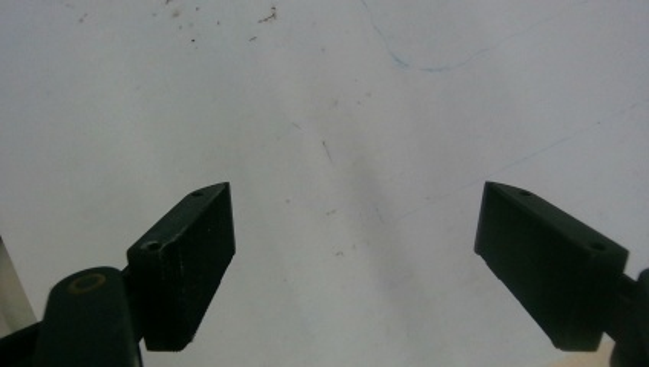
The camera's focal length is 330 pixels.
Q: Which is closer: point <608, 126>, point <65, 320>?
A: point <65, 320>
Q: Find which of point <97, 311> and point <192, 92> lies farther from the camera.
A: point <192, 92>
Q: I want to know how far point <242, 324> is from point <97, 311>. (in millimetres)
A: ~181 mm
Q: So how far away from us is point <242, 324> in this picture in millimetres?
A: ~221 mm
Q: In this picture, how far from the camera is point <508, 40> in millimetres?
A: ~205 mm
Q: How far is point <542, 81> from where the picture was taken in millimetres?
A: ~204 mm
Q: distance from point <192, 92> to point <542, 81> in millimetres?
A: ~224 mm
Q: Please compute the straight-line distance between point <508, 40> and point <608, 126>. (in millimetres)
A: ~79 mm
